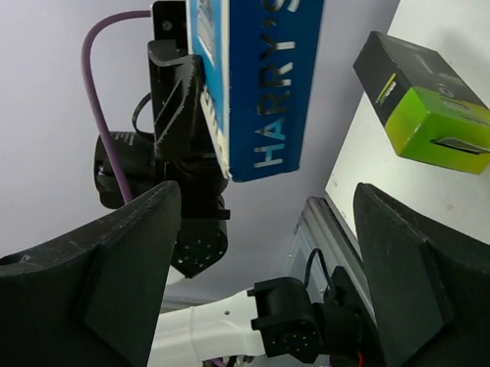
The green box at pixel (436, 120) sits 13.6 inches from the camera.
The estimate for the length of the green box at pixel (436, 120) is 7.8 inches.
